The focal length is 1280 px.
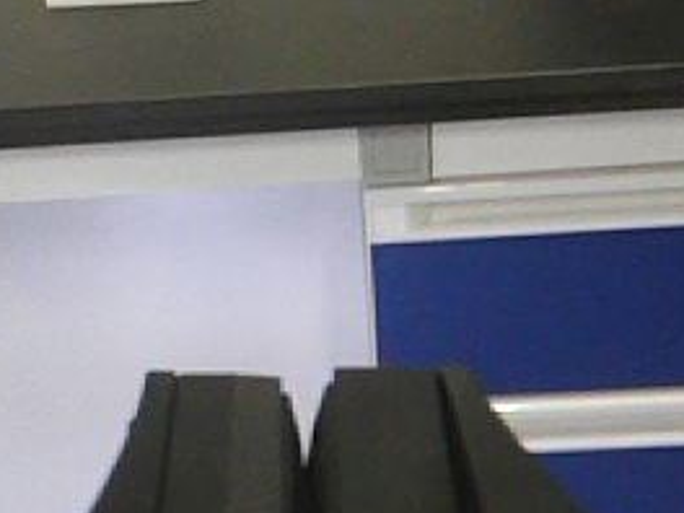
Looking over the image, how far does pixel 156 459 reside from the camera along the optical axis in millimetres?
105

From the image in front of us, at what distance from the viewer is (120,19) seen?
2.510 ft

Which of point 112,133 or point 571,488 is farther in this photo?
point 571,488

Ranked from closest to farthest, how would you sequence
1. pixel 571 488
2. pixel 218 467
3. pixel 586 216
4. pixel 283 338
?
1. pixel 218 467
2. pixel 586 216
3. pixel 571 488
4. pixel 283 338

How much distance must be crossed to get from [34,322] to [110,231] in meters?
0.115

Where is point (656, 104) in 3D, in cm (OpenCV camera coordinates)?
(16.1, -7.8, 65.9)

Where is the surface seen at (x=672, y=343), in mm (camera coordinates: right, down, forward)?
(190, 49, 755)

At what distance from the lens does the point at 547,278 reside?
2.407ft

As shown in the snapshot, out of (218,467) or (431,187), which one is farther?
(431,187)

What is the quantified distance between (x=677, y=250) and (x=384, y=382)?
0.636 metres

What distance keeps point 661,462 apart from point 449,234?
0.199 meters

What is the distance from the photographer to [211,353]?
45.57 inches

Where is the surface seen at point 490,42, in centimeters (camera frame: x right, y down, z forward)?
(8.2, -11.7, 69.5)

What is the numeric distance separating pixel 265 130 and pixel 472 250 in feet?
0.463

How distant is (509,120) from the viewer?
2.211 feet

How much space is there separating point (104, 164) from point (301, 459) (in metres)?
0.585

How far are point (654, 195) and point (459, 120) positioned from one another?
123mm

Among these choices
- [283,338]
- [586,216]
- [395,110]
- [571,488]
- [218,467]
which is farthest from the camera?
[283,338]

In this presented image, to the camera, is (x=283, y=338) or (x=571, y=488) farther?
(x=283, y=338)

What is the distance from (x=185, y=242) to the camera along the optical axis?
1.086 m

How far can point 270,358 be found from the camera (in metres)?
1.162

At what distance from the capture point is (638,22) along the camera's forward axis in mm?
706

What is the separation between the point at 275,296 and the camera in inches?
43.82
